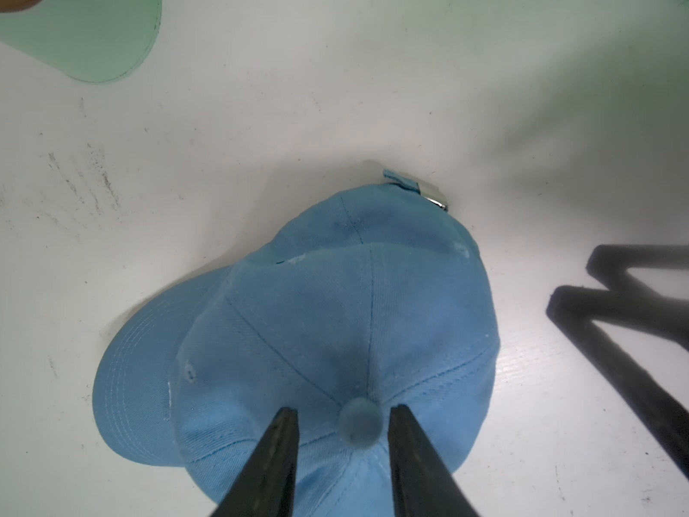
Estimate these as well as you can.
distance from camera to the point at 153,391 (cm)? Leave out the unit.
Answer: 23.5
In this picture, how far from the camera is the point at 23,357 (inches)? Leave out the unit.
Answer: 9.9
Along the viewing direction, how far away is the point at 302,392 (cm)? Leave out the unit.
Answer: 10.8
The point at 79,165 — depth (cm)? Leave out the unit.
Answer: 22.7
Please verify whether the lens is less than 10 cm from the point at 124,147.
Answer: No.
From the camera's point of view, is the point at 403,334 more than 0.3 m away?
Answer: No.
